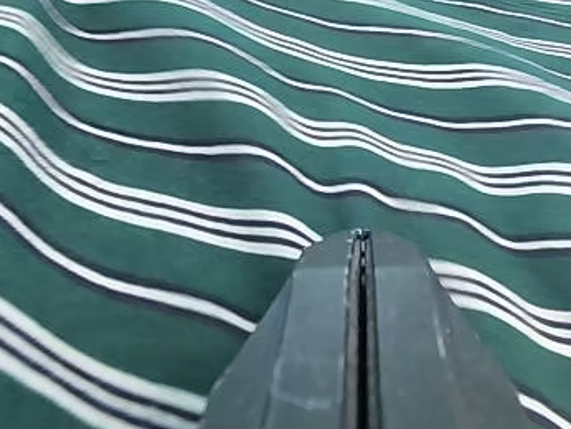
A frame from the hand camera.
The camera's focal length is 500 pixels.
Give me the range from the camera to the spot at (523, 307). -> Relative to the camera, the spot at (523, 307) sits at a depth of 0.096 metres.
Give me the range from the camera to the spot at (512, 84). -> Relative to the camera, the spot at (512, 84) sits at a depth of 0.138 metres.
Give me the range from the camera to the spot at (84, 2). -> Relative to the camera, the spot at (84, 2) sits at a depth of 0.163 metres.
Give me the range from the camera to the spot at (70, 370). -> Relative to the camera, the spot at (70, 370) sits at a depth of 0.097 metres.
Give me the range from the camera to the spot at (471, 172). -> Relative to the camera, the spot at (471, 172) sits at a depth of 0.119 metres.
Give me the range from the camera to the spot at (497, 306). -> Relative to the camera, the spot at (497, 306) sits at a depth of 0.097 metres.
